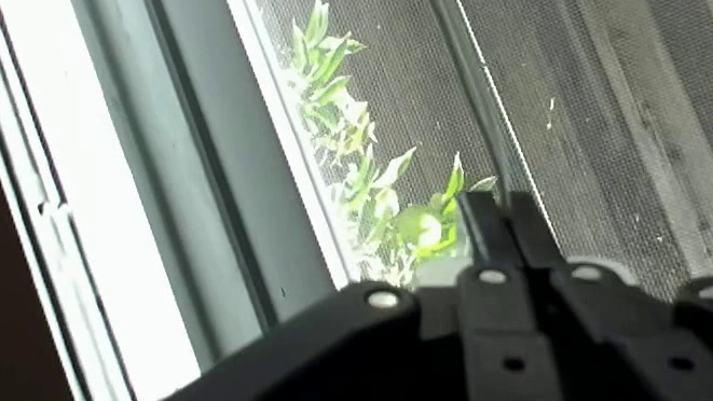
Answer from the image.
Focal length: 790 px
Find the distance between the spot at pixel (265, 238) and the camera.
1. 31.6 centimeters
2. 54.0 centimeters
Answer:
1. 31.6 centimeters
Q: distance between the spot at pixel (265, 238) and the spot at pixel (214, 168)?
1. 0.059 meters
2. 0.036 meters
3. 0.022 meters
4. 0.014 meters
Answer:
2. 0.036 meters
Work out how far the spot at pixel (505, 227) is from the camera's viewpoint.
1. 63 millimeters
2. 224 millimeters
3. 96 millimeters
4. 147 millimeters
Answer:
4. 147 millimeters
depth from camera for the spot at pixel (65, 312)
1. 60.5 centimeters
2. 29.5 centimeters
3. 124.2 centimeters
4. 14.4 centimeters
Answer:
2. 29.5 centimeters
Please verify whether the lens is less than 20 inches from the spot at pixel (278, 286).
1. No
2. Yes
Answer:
2. Yes
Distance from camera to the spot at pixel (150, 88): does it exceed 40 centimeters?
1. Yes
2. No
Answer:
2. No
